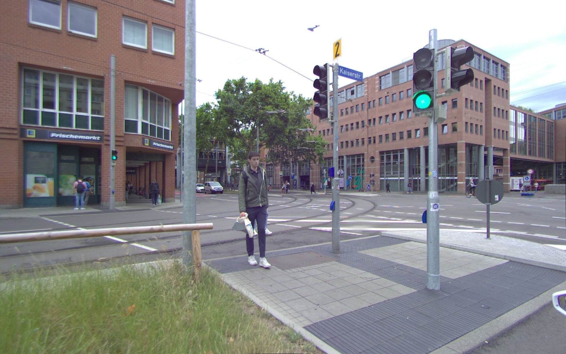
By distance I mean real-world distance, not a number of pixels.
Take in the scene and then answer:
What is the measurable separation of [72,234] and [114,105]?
11.5 m

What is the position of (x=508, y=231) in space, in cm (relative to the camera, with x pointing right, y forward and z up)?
(639, 830, -144)

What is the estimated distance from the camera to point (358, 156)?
199 feet

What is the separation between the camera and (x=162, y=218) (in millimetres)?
11513

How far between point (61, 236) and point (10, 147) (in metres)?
11.3

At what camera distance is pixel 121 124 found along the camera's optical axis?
17.7 m

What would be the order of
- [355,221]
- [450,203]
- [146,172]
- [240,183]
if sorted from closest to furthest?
[240,183], [355,221], [450,203], [146,172]

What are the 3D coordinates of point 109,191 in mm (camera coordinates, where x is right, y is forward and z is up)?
(-9809, 16218, -629)

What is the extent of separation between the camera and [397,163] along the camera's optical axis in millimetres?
48024

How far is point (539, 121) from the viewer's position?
249ft

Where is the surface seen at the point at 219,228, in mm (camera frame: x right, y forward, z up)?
(-2062, 9075, -1484)

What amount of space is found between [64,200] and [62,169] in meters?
1.80

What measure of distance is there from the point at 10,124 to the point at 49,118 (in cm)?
178

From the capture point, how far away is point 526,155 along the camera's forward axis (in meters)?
66.0

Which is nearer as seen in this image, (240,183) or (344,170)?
(240,183)

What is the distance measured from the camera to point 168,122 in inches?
850

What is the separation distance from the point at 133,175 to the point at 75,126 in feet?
93.6

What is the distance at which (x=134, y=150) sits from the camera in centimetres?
2099

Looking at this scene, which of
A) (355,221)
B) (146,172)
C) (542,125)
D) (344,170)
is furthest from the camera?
(542,125)

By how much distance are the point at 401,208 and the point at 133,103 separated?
17366mm

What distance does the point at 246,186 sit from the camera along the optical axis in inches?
198

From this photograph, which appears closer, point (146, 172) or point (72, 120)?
point (72, 120)
